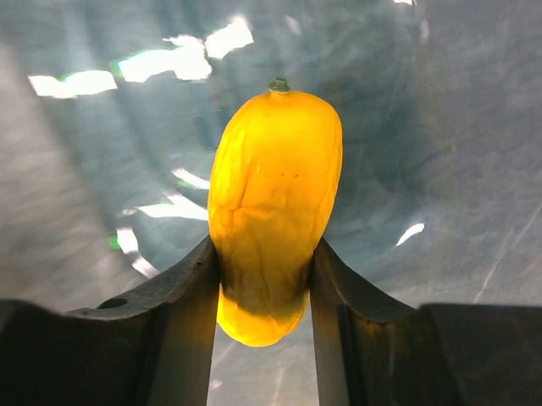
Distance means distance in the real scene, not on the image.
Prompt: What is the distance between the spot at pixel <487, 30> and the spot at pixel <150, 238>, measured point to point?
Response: 7.8 inches.

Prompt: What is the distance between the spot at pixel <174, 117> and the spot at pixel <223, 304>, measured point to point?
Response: 3.7 inches.

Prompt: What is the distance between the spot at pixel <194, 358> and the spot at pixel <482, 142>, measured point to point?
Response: 5.9 inches.

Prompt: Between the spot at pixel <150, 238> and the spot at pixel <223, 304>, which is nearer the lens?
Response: The spot at pixel <223, 304>.

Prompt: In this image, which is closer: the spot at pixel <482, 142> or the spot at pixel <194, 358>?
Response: The spot at pixel <194, 358>.

